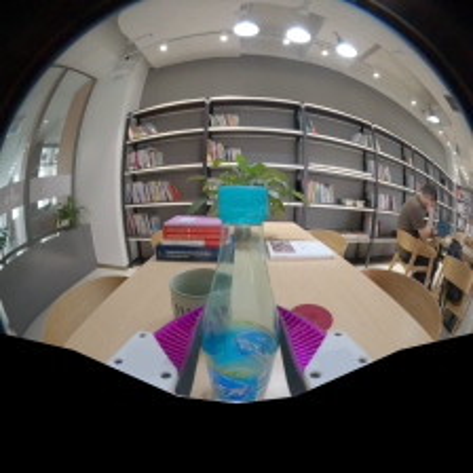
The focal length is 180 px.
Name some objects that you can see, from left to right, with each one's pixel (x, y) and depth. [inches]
- stacked book: [138, 193]; 80.2 in
- stacked book: [140, 224]; 84.4 in
- stacked book: [140, 159]; 75.1 in
- stacked book: [146, 129]; 71.7 in
- stacked book: [184, 237]; 22.7 in
- green ceramic mug: [191, 288]; 12.3 in
- white book: [277, 250]; 25.1 in
- red round coaster: [319, 315]; 12.0 in
- wooden chair: [336, 241]; 38.4 in

